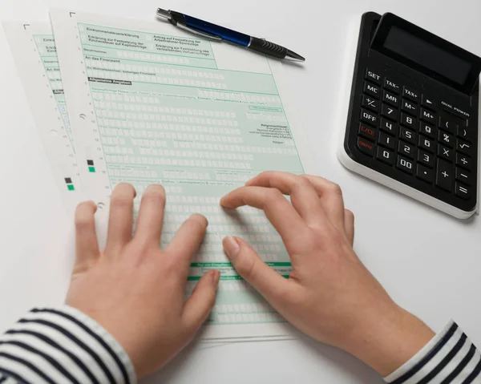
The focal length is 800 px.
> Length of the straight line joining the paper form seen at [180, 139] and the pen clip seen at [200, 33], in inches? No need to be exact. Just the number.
5
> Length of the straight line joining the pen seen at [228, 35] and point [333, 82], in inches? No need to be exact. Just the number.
4
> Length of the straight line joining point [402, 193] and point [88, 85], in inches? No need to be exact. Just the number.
11
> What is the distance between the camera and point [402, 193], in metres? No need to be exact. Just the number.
0.71
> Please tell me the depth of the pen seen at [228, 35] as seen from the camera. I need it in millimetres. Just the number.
719
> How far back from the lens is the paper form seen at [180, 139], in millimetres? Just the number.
644
